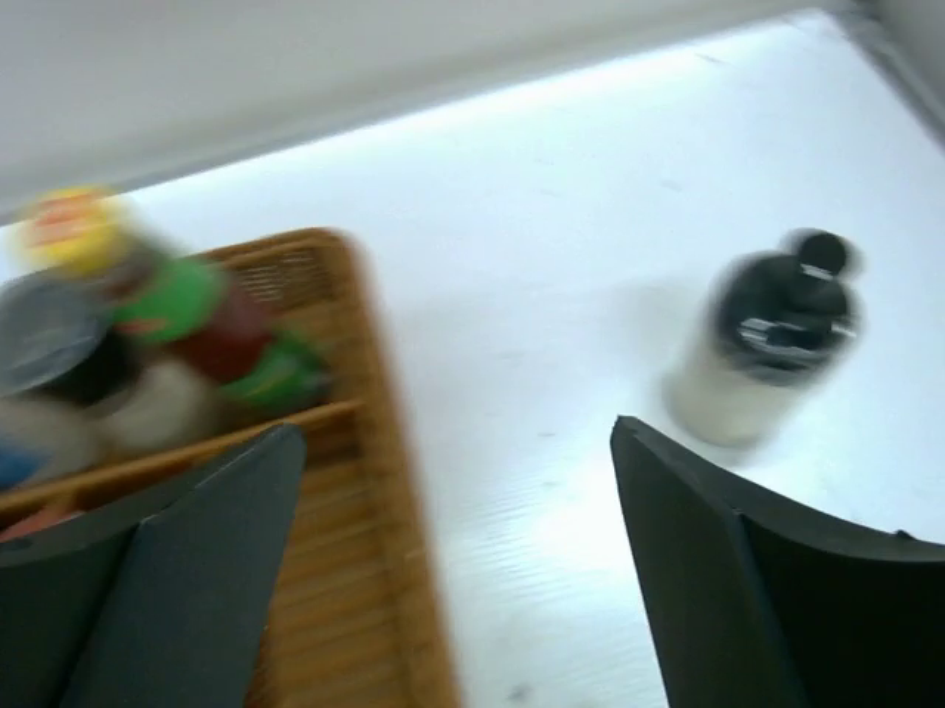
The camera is 13.2 inches above the table.
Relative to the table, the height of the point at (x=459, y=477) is 0.0 inches.
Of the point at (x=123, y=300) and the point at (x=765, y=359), the point at (x=765, y=359) is lower.
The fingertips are 7.6 inches off the table.
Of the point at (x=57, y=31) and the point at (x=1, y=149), the point at (x=57, y=31) is higher.
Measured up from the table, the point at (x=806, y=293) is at 5.1 inches.
